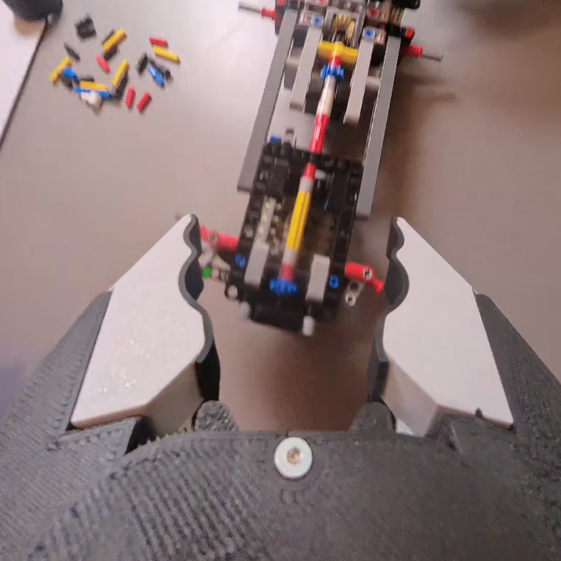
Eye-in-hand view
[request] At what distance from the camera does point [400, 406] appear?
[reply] 7.2 cm, roughly.
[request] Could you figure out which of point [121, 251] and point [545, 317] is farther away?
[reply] Looks like point [121, 251].
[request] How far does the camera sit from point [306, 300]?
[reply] About 15.4 cm from the camera.
